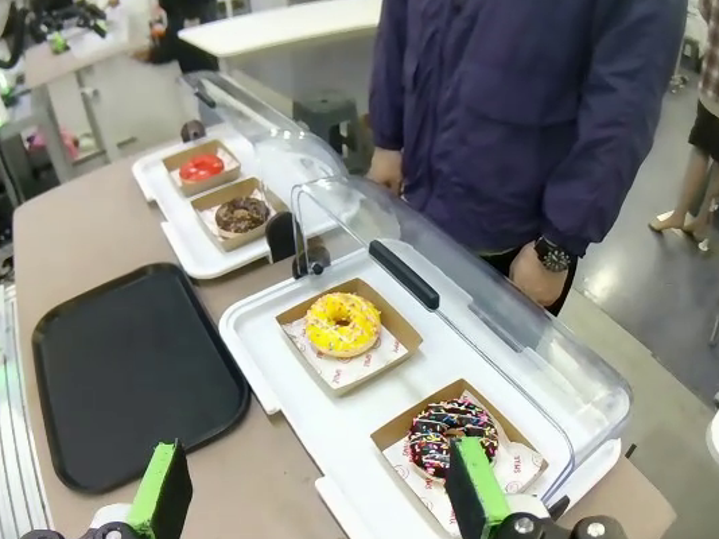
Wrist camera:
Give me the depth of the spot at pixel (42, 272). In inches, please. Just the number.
29.5
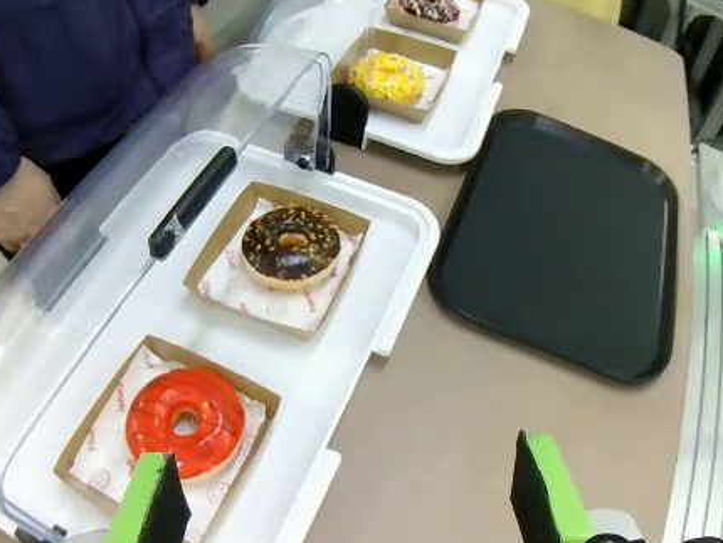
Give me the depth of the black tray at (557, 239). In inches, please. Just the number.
25.7
